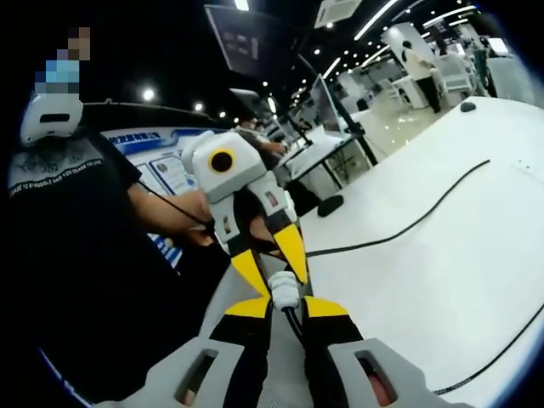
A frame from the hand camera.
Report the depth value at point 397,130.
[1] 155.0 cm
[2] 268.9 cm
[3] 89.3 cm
[2] 268.9 cm
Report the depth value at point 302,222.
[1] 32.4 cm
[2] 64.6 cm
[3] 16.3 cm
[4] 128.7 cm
[2] 64.6 cm
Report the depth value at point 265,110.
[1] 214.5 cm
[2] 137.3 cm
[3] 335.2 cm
[2] 137.3 cm
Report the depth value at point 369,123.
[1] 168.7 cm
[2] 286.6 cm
[1] 168.7 cm
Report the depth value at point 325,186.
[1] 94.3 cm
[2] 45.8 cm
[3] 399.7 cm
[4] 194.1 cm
[4] 194.1 cm
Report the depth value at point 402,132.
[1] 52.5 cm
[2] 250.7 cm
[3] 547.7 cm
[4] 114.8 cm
[2] 250.7 cm
